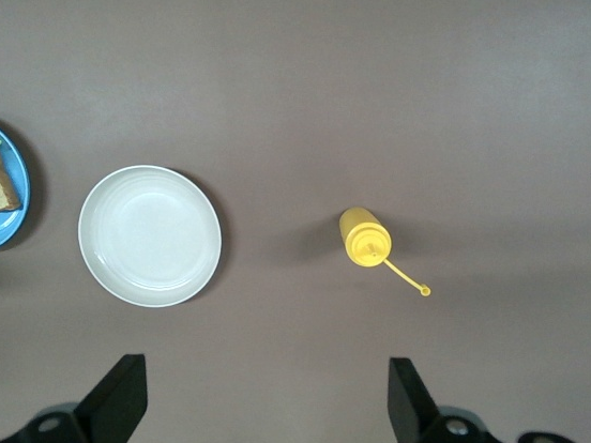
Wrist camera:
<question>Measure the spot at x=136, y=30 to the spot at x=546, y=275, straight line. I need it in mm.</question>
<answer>Close to 644 mm.</answer>
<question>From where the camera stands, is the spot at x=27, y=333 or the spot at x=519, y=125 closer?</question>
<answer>The spot at x=519, y=125 is nearer.</answer>
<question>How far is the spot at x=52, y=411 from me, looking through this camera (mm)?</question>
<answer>It's about 112 mm away.</answer>
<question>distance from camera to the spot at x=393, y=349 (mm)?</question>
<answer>I'd estimate 596 mm.</answer>
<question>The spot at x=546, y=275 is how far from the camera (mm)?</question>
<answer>I'd estimate 565 mm.</answer>
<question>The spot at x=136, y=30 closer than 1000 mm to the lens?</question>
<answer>yes</answer>
